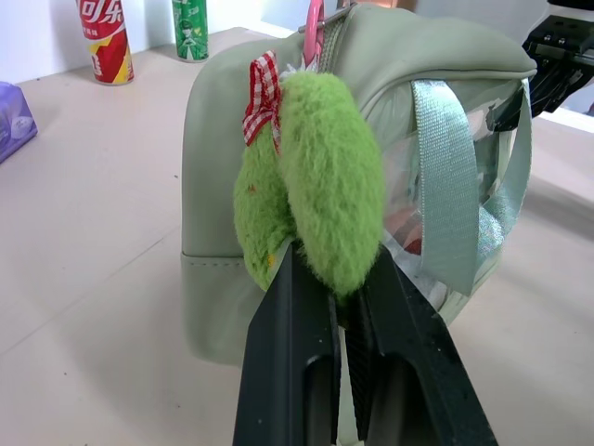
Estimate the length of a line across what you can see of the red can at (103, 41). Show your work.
Actual size ~ 5.0 cm
Opposite edges: (88, 44), (126, 37)
Apparent size = sqrt((126 - 88)**2 + (44 - 37)**2) = 39 px
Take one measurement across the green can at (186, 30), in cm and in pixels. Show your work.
Actual size ~ 5.4 cm
Opposite edges: (174, 30), (207, 30)
Apparent size = 207 - 174 = 33 px
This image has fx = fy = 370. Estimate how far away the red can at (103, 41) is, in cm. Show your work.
Distance = focal length * actual size / apparent size = 370 * 5.0 / 39 = 47.4 cm
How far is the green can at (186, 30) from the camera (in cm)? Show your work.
Distance = focal length * actual size / apparent size = 370 * 5.4 / 33 = 60.5 cm
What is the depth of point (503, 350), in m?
0.262
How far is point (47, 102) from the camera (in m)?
0.476
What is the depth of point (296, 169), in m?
0.070
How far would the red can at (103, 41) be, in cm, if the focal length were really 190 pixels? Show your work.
Distance = focal length * actual size / apparent size = 190 * 5.0 / 39 = 24.4 cm
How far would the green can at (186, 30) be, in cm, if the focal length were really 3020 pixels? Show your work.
Distance = focal length * actual size / apparent size = 3020 * 5.4 / 33 = 494.2 cm
